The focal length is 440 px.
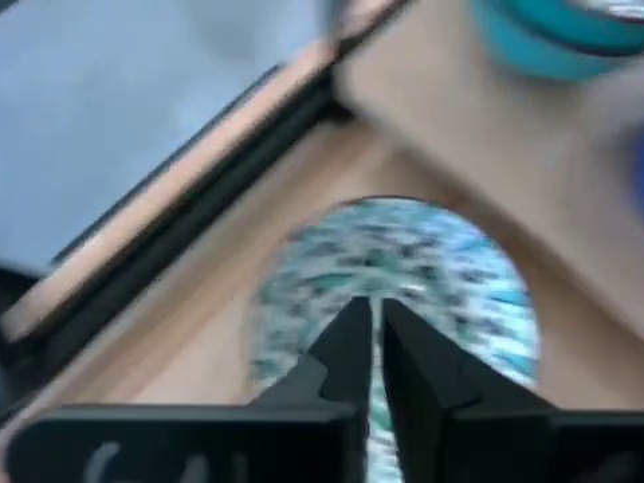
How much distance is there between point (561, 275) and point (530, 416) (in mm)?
223

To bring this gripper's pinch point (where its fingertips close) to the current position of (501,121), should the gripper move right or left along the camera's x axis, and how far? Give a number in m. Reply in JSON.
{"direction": "right", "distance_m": 0.075}

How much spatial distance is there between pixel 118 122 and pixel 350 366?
4.440 ft

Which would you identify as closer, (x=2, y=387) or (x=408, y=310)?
(x=408, y=310)

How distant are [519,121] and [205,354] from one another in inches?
8.03

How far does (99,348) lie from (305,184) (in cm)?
14.0

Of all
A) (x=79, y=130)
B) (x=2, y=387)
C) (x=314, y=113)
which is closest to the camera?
(x=2, y=387)

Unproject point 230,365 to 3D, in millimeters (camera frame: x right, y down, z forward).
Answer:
(-49, 66, 233)

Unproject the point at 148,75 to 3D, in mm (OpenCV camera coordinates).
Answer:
(-506, -484, 1294)

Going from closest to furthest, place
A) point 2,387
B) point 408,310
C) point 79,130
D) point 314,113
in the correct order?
point 408,310, point 2,387, point 314,113, point 79,130

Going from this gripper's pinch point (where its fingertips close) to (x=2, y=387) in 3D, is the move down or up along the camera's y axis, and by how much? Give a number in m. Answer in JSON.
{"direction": "down", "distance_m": 0.047}

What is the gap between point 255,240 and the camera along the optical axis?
24.9cm

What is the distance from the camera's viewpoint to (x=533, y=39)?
6.91 inches

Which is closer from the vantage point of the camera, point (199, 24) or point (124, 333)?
point (124, 333)

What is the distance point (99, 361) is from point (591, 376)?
0.257 m

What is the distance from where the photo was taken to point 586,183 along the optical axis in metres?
0.206

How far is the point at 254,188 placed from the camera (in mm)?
255

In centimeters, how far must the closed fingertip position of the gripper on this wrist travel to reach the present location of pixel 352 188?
15.5

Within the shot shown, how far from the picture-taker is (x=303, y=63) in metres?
0.270

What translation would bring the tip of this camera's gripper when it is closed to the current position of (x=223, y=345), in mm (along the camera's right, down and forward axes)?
(-69, 36, 128)

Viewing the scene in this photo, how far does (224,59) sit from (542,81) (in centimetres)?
124.5

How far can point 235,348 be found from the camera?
0.236m

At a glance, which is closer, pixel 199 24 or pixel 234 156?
pixel 234 156

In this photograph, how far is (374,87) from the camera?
222 mm

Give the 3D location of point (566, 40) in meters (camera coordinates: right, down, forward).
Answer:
(0.097, -0.080, 0.167)

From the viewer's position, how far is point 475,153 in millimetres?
212

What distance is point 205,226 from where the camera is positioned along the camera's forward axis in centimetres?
24.6
